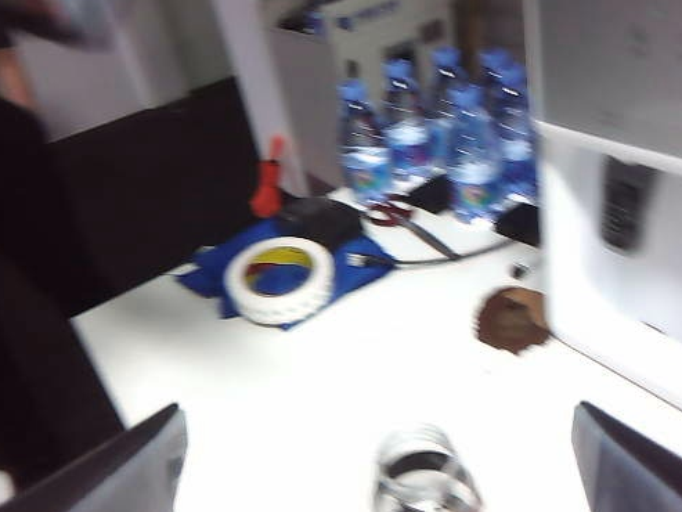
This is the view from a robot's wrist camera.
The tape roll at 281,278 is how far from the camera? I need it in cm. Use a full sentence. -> The tape roll at 281,278 sits 72.4 centimeters from the camera.
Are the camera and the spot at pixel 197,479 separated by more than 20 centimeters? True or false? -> True.
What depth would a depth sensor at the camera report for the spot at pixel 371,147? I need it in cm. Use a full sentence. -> By my estimate, the spot at pixel 371,147 is 87.7 centimeters from the camera.
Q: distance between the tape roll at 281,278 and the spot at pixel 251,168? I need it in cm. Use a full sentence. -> The tape roll at 281,278 and the spot at pixel 251,168 sit about 251.5 centimeters from each other.
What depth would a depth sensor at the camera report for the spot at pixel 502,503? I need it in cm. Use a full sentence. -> The spot at pixel 502,503 is at a depth of 47.2 centimeters.
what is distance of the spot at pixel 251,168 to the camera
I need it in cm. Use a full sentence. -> The z-distance from the camera to the spot at pixel 251,168 is 316.5 centimeters.
